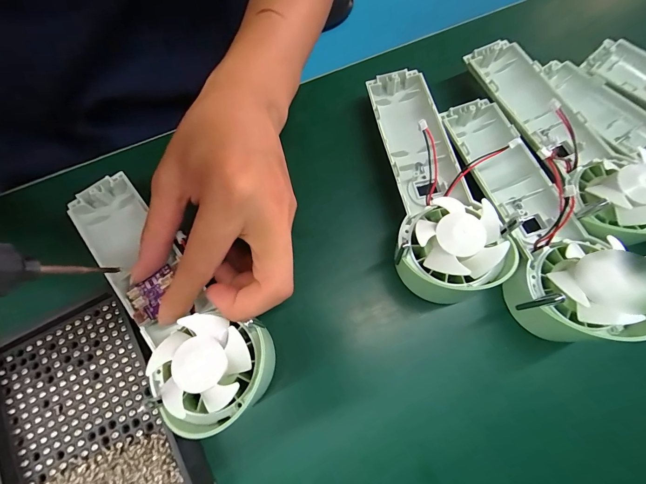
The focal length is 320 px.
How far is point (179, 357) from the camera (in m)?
0.176
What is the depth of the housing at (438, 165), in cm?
21.8
